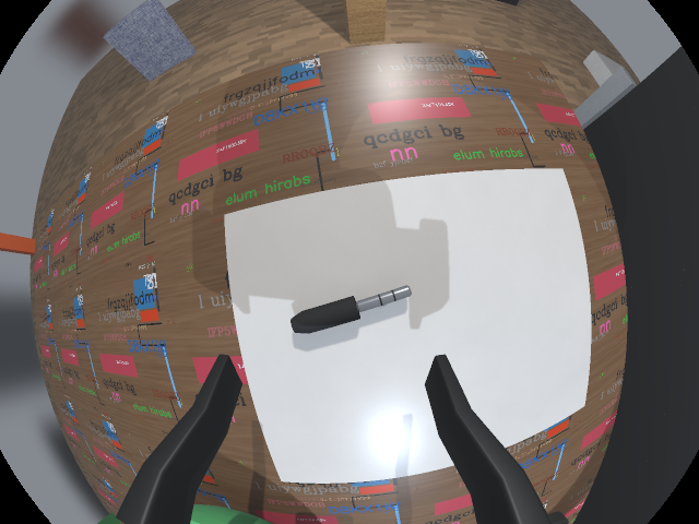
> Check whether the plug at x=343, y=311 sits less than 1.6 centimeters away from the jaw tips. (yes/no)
no
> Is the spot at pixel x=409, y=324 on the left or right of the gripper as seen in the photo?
right
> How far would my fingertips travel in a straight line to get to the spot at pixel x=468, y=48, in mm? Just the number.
280
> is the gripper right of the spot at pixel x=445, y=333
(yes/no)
no
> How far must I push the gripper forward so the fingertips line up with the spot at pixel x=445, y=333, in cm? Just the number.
3.2
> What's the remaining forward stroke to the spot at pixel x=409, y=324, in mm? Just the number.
37
